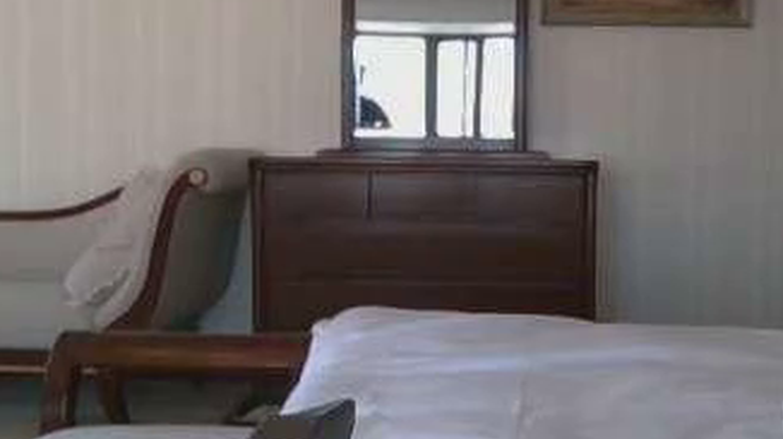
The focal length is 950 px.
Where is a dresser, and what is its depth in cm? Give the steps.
Pixel: (416, 231)
Endpoints: (254, 243), (595, 235)
Span in the image = sqrt((595 - 254)^2 + (243 - 235)^2) = 341 px
Actual span ≈ 113.1 cm
Distance from the camera = focal length * actual span / span in the image = 950 * 113.1 / 341 = 315.1 cm
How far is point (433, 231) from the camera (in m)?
3.129
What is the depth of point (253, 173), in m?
3.118
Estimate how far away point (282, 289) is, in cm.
313.8
